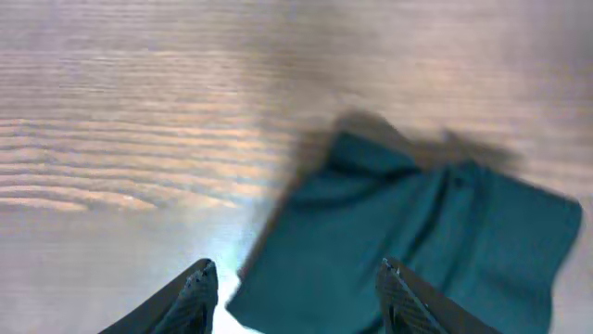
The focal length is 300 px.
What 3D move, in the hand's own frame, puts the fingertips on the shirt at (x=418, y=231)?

right 9.1 cm, then down 7.1 cm, then forward 11.2 cm

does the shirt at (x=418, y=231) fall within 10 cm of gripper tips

nope

